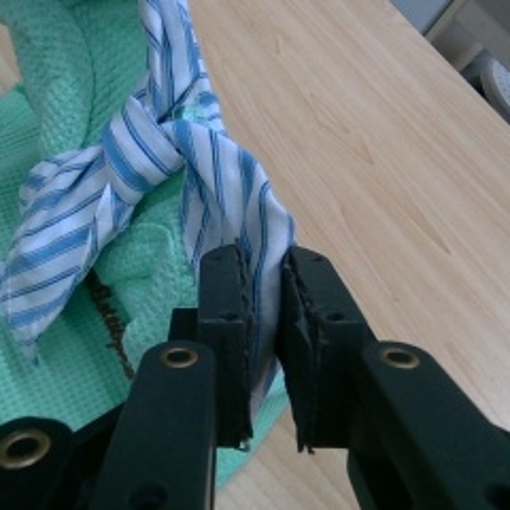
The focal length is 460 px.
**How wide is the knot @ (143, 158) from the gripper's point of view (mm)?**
15 mm

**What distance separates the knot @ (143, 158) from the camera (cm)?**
10 cm

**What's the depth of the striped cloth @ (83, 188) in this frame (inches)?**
4 in

